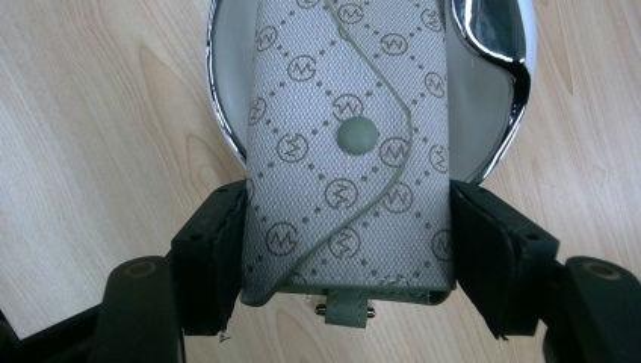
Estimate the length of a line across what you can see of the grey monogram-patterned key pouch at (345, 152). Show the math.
Actual size ≈ 5.2 cm
Edge pixels: (248, 152), (446, 152)
Apparent size = 446 - 248 = 198 px
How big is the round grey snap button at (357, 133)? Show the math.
Actual size ≈ 1.0 cm
Edge pixels: (348, 153), (366, 118)
Apparent size = √((366 - 348)² + (153 - 118)²) = 39 px
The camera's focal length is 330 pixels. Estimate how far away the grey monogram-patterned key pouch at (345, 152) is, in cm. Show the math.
Depth = focal length · actual size / apparent size = 330 · 5.2 / 198 = 8.7 cm
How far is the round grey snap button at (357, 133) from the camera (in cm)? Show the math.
Depth = focal length · actual size / apparent size = 330 · 1.0 / 39 = 8.5 cm
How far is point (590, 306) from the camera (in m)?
0.054
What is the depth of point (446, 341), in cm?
24.7
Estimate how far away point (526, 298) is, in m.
0.067
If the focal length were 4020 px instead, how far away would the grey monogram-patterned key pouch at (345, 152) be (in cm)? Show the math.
Depth = focal length · actual size / apparent size = 4020 · 5.2 / 198 = 105.6 cm
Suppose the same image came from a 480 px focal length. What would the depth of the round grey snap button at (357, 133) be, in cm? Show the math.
Depth = focal length · actual size / apparent size = 480 · 1.0 / 39 = 12.3 cm
